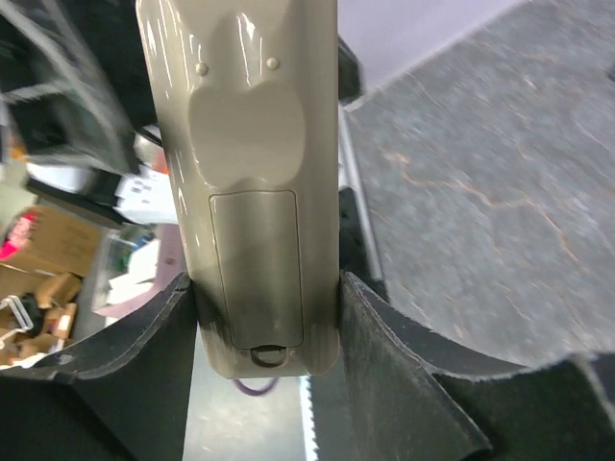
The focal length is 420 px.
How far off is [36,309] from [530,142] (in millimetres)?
2846

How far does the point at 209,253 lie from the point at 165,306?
0.083ft

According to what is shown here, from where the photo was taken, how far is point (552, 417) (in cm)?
4.3

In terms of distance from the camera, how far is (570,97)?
0.466 meters

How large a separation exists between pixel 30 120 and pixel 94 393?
0.124m

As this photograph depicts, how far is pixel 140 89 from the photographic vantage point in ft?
0.547

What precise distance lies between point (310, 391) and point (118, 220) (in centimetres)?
32.7

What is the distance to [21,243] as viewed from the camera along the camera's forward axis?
7.777ft

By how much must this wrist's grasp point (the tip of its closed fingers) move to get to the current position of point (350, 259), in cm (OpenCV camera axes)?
(6.6, 1.9, 38.0)

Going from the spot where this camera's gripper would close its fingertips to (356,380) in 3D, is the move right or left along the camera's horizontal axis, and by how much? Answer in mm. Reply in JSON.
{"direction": "right", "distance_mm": 28}

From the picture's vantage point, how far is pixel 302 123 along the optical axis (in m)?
0.110

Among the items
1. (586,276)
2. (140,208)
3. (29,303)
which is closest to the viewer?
(586,276)

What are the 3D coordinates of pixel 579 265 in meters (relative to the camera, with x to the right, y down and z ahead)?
(0.246, 0.032, 0.396)

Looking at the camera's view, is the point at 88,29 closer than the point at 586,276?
Yes

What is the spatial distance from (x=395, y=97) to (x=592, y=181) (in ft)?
0.933

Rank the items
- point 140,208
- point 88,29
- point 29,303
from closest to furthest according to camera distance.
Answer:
1. point 88,29
2. point 140,208
3. point 29,303

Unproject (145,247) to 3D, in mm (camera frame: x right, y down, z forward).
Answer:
(-315, 32, 781)

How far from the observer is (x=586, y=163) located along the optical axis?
429 millimetres

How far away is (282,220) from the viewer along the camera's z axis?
120mm

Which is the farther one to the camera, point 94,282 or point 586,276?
point 94,282

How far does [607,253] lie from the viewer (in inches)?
15.28

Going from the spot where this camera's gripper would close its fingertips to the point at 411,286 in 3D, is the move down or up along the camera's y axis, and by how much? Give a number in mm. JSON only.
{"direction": "down", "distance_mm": 46}

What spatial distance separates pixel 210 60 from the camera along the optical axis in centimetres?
10.0

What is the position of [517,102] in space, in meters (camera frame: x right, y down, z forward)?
(0.241, -0.149, 0.500)

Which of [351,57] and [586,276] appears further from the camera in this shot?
[586,276]

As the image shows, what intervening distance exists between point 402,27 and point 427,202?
0.287m

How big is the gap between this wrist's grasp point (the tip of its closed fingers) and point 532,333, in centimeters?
33.6
